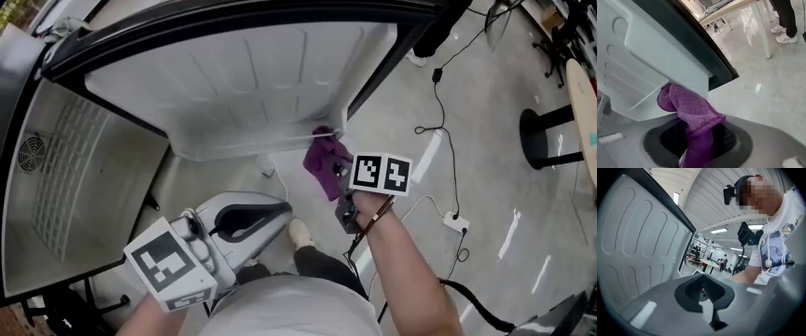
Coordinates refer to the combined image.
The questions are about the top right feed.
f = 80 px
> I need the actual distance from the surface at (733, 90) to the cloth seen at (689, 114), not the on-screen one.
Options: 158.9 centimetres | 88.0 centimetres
88.0 centimetres
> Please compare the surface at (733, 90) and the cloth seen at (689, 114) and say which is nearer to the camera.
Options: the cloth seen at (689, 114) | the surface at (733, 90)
the cloth seen at (689, 114)
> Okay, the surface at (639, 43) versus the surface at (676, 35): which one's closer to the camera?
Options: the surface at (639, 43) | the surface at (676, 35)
the surface at (639, 43)
